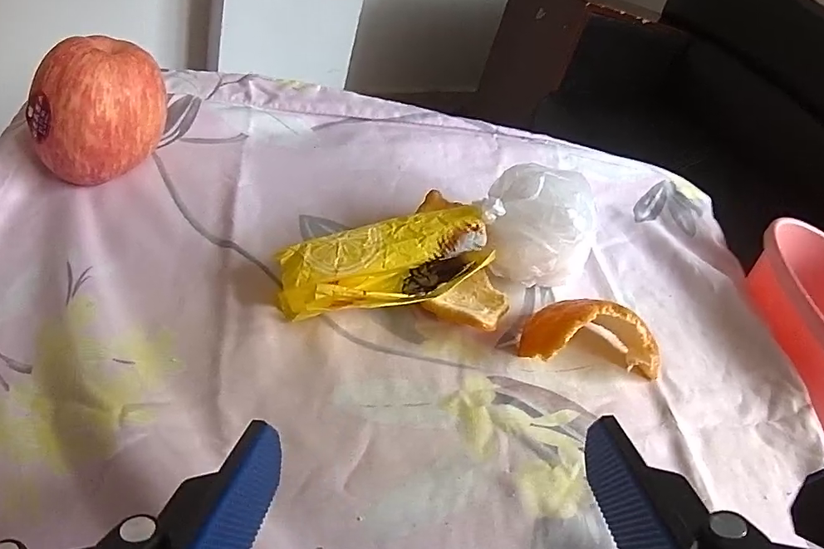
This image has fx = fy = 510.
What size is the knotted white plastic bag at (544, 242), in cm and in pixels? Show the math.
Real size ≈ 6.3 cm
Edge pixels: (529, 163), (553, 287)
Size in pixels = √((553 - 529)² + (287 - 163)²) = 126 px
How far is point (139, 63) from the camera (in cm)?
21.2
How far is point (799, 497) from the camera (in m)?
0.11
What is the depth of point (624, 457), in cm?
9.5
